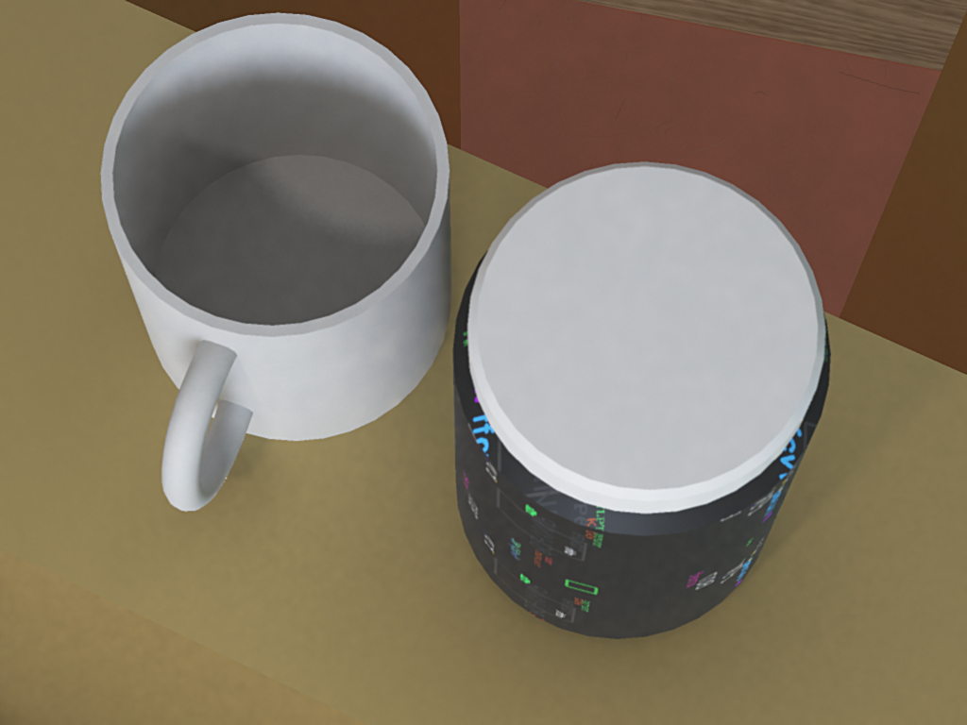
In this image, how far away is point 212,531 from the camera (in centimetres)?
73.3

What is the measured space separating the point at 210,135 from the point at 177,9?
356 millimetres

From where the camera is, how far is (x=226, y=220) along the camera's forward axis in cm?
75.7

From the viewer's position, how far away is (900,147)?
1446mm

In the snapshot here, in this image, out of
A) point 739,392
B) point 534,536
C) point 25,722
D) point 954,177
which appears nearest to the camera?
point 739,392

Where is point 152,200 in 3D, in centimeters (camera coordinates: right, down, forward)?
(-9.2, -4.5, 72.5)

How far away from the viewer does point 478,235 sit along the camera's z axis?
2.494ft

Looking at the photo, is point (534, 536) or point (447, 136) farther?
point (447, 136)

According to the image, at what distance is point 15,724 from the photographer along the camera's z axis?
122.8 centimetres

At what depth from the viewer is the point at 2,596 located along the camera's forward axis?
0.824 meters

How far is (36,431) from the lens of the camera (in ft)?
2.433

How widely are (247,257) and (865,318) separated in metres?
0.579

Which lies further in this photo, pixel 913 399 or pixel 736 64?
pixel 736 64

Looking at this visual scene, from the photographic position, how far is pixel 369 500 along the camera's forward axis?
0.736 meters

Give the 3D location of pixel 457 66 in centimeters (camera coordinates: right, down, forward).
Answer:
(-1.3, -14.7, 130.1)

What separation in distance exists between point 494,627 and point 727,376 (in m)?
0.155

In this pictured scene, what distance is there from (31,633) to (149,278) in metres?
0.258
